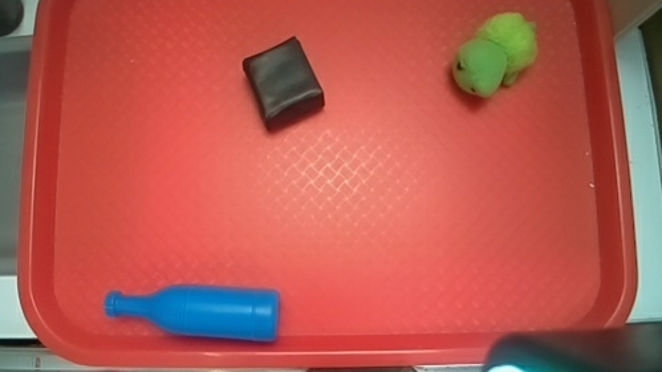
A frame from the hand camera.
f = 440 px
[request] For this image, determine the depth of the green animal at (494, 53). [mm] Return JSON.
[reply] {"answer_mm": 279}
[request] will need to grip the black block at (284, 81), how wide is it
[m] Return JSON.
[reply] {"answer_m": 0.041}
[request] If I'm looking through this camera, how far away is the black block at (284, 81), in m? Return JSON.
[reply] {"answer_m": 0.283}
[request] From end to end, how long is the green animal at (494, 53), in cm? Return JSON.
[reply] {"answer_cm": 6.5}
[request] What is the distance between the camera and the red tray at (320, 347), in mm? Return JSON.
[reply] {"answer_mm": 281}
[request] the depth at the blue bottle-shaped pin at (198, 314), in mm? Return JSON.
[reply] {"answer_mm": 270}
